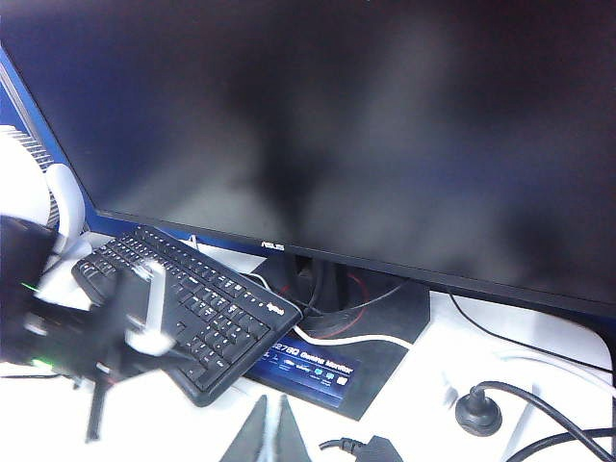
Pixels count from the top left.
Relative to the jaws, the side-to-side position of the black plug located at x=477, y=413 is 14 centimeters to the right.
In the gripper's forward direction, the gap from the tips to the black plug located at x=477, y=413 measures 17 centimeters.
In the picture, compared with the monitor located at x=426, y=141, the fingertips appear lower.
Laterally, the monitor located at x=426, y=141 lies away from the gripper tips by 8 centimeters to the right.
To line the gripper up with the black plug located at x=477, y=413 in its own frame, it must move 24 centimeters down.
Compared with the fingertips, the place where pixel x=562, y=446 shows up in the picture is lower.
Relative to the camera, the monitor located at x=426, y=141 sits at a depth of 30 centimeters.
